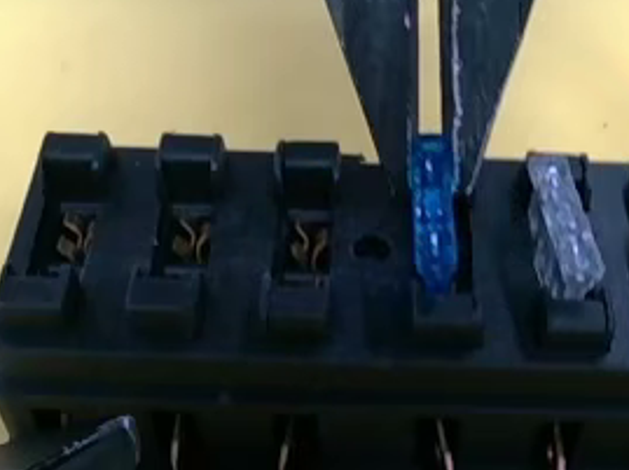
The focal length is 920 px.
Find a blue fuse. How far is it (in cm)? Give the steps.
Pixel: (431, 171)
Edges: (431, 136), (436, 293)
Span in pixels = √((436 - 431)² + (293 - 136)²) = 157 px
Real span ≈ 1.9 cm
Distance from the camera = focal length · real span / span in pixels = 920 · 1.9 / 157 = 11.1 cm
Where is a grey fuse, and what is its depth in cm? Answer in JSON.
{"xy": [564, 249], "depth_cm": 10.4}
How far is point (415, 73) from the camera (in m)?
0.107
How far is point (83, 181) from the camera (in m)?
0.117
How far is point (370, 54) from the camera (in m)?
0.103
